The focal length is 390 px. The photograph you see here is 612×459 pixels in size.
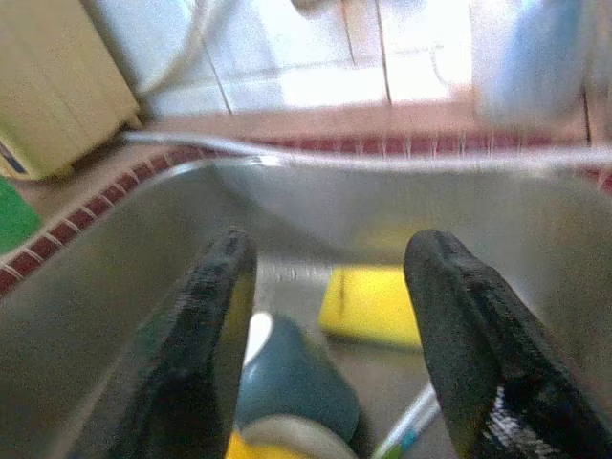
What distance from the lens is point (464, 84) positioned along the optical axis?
0.31 m

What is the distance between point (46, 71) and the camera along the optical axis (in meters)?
0.37

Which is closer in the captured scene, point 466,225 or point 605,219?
point 605,219

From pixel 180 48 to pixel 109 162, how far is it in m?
0.14

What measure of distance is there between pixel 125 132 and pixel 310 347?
0.34 meters

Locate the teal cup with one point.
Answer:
(292, 378)

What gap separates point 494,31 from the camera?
0.23 m

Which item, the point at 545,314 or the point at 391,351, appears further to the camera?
the point at 391,351

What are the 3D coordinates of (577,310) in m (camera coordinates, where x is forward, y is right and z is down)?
(0.229, 0.164, 0.052)

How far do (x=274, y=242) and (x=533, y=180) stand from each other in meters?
0.24

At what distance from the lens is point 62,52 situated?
387 mm

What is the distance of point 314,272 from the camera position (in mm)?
393

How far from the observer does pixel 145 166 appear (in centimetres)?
39.3

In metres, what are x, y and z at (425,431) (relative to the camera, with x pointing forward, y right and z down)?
(0.272, 0.086, 0.148)

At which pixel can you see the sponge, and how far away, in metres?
(373, 304), 0.338 metres

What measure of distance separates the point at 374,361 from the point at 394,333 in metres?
0.03

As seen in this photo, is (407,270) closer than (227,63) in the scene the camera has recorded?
Yes

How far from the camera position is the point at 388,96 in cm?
35.0

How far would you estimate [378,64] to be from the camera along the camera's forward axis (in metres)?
0.34
